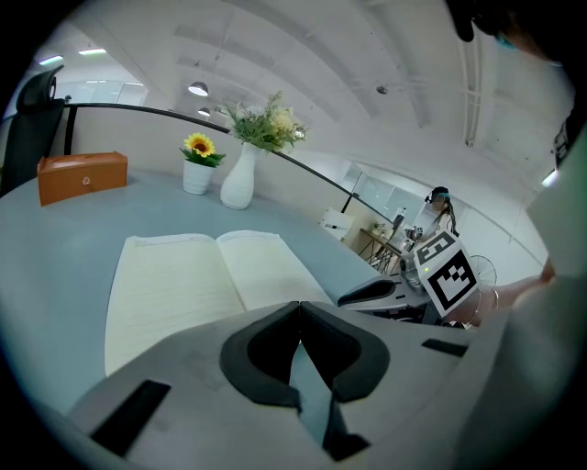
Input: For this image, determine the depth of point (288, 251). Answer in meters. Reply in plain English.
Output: The depth is 0.318 meters.
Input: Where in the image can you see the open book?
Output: (207, 280)
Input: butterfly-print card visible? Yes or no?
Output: No
